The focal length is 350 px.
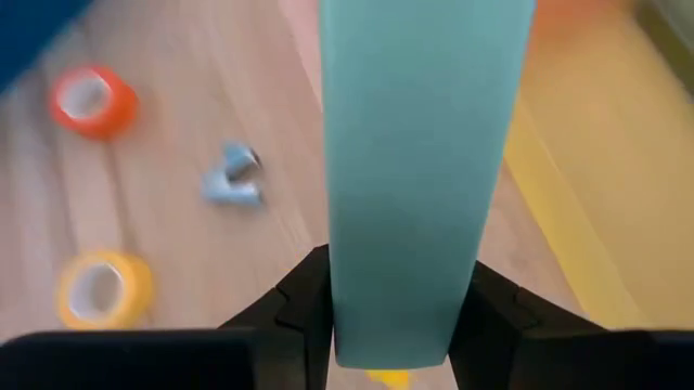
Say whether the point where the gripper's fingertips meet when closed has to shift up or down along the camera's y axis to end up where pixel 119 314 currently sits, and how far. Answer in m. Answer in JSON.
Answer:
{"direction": "down", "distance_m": 0.068}

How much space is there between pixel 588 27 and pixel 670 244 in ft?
0.654

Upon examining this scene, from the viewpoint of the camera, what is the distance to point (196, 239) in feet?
0.953

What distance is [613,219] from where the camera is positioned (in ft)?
0.906

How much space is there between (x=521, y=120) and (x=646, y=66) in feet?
0.408

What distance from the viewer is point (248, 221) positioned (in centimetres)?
29.2

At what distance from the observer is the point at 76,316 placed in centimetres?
25.5

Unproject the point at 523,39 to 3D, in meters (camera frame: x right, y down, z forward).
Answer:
(0.023, -0.021, 0.045)

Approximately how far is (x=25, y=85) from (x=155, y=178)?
0.173m

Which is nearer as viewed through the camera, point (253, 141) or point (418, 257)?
point (418, 257)

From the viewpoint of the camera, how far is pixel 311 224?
289 mm

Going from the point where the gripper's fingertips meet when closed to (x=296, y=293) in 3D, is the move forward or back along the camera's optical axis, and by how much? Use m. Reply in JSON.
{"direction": "back", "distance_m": 0.037}

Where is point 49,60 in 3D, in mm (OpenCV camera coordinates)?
(-293, -135, 342)

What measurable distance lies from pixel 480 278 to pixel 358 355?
3.3cm

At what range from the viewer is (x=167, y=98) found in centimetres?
32.6

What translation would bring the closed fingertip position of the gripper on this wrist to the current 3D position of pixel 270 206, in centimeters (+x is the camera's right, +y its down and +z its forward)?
(-7.5, -1.1, 18.5)

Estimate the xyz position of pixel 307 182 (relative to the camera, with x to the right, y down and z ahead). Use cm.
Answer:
(-3.4, -1.2, 29.8)

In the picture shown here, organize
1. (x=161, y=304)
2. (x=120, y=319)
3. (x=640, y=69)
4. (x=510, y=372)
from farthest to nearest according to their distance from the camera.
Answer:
1. (x=640, y=69)
2. (x=161, y=304)
3. (x=120, y=319)
4. (x=510, y=372)

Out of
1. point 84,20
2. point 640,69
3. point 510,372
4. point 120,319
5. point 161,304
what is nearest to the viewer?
point 510,372

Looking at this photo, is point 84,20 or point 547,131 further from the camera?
point 84,20

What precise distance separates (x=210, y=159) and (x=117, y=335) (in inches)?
11.55

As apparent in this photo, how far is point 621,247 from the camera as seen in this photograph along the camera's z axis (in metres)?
0.271

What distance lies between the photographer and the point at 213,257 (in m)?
0.286

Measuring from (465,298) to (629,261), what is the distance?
10.66 inches

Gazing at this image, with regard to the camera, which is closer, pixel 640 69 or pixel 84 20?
pixel 640 69

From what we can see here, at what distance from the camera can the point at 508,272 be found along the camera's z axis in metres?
0.272

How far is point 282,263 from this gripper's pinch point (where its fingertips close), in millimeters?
187
